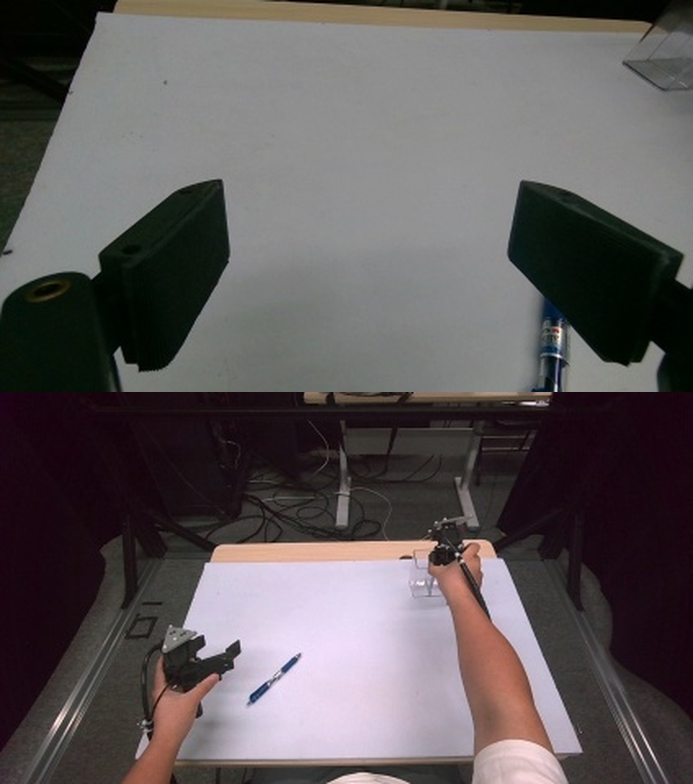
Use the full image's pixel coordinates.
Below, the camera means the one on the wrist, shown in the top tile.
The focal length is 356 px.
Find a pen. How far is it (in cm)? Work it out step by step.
Location: (554, 344)
Edge pixels: (541, 345), (567, 349)
Size in the image = sqrt((567 - 541)**2 + (349 - 345)**2) = 26 px
Real size ~ 1.2 cm
Depth = focal length * real size / size in the image = 356 * 1.2 / 26 = 16.4 cm
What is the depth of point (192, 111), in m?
0.246
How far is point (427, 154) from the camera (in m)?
0.254
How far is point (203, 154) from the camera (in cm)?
22.1
